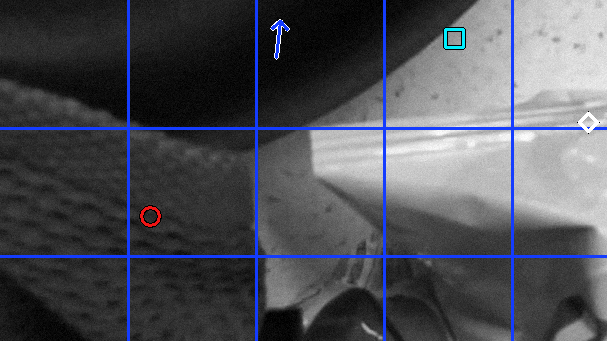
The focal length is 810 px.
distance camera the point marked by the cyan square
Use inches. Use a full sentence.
The point marked by the cyan square lies at roughly 8.8 inches from the camera.
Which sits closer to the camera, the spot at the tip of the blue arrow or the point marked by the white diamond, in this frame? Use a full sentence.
Comparing how far the spot at the tip of the blue arrow and the point marked by the white diamond are from the camera, the nearer is the point marked by the white diamond.
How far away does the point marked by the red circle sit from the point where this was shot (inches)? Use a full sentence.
From the lens, the point marked by the red circle is about 6.3 inches away.
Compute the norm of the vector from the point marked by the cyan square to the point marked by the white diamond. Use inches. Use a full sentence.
The distance separating the point marked by the cyan square and the point marked by the white diamond is roughly 3.4 inches.
